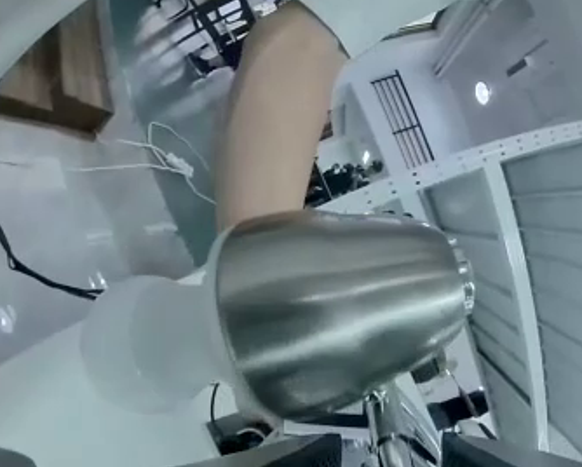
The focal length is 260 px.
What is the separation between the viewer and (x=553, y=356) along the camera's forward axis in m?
0.839

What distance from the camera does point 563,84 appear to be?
2604 millimetres

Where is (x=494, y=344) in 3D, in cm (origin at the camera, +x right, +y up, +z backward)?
(84.8, -44.8, -81.6)

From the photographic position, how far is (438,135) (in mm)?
6006

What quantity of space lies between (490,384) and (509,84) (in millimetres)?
5777

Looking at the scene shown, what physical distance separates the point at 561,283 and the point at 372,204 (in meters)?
1.013

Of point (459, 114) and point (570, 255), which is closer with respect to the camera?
point (570, 255)

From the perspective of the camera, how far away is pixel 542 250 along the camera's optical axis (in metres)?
0.836

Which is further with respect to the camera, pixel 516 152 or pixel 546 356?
pixel 546 356

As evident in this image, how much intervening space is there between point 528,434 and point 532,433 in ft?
0.213

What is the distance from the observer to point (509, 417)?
0.757 metres

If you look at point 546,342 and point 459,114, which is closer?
point 546,342

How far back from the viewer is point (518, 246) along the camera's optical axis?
0.513 metres

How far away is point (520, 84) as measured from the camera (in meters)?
3.609

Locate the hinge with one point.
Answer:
(389, 460)

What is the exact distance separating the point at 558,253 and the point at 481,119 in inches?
248.32

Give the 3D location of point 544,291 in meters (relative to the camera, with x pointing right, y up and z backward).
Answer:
(1.219, -0.222, -0.867)

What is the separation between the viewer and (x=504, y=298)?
638 millimetres
